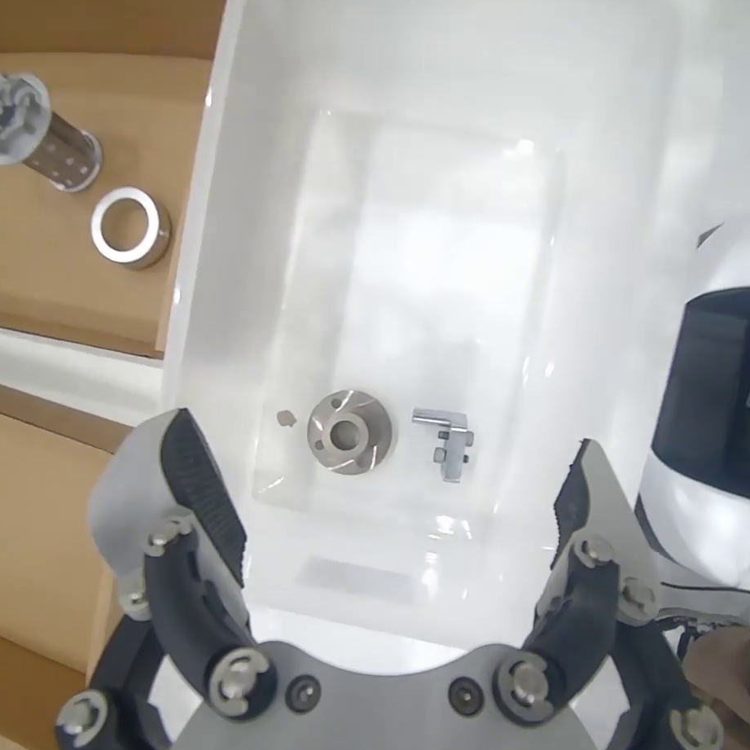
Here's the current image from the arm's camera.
[request] What gripper opening do I need for the flanged metal bushing at column 348, row 426? No need to be exact. Tell me briefly.
[reply] Maybe 54 mm.
[request] How far are the small metal bracket at column 457, row 435 and the flanged metal bushing at column 348, row 426 from each other? No need to be exact. Answer in a sentence.
[reply] It's about 69 mm.
[request] How far back from the lens is the flanged metal bushing at column 348, row 426? No need to be exact. Answer in a sentence.
[reply] It's 247 mm away.
